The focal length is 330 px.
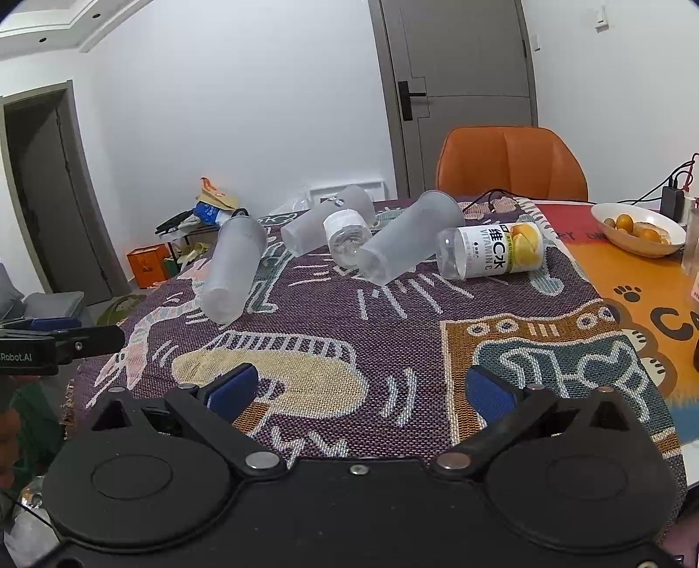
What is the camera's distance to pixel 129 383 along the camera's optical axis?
293mm

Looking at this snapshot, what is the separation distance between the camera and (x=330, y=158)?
5.938 ft

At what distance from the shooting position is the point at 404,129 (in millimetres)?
1646

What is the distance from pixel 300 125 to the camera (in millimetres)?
1720

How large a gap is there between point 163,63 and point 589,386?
2555 millimetres

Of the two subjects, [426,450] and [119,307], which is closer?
[426,450]

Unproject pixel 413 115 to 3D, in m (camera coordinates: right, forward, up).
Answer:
(0.294, 1.597, 0.957)

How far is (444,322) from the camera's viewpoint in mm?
318

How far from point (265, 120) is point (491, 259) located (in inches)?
72.08

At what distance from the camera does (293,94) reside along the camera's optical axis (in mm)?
1623

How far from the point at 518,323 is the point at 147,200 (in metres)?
2.591

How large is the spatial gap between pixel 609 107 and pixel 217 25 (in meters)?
2.123

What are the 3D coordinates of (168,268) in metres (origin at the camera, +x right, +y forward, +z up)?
(-1.432, 2.150, 0.154)

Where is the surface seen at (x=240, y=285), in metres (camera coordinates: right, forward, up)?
(-0.148, 0.391, 0.005)

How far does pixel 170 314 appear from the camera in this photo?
1.375ft

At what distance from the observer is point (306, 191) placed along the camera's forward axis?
6.313 ft

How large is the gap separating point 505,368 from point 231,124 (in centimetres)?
206.4

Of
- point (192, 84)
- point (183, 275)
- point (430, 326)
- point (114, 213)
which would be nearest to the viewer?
point (430, 326)

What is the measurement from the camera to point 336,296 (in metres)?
0.398

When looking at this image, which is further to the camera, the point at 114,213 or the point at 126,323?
the point at 114,213

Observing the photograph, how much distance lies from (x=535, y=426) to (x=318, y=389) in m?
0.220

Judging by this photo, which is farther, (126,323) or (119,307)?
(119,307)

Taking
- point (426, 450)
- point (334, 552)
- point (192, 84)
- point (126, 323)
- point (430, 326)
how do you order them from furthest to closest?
point (192, 84) > point (126, 323) > point (430, 326) > point (426, 450) > point (334, 552)
